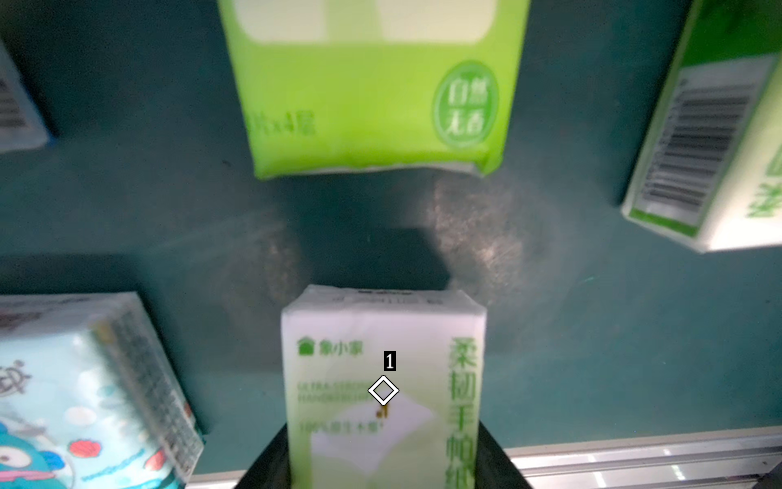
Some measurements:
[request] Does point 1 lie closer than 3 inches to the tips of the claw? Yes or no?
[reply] yes
